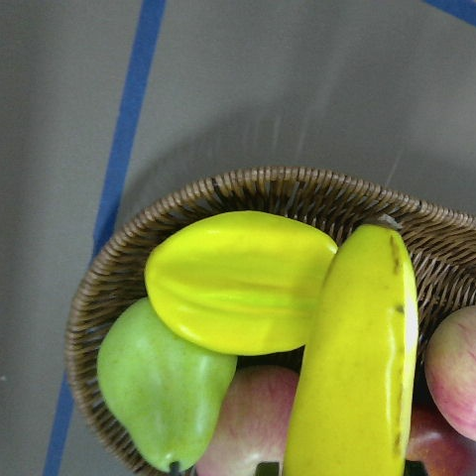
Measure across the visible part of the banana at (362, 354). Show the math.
Physical size ≈ 3.7 cm
Endpoints: (306, 346), (415, 362)
Size in the image = √((415 - 306)² + (362 - 346)²) = 110 px
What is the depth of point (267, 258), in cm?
24.1
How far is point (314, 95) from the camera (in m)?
0.273
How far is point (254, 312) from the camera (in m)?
0.242
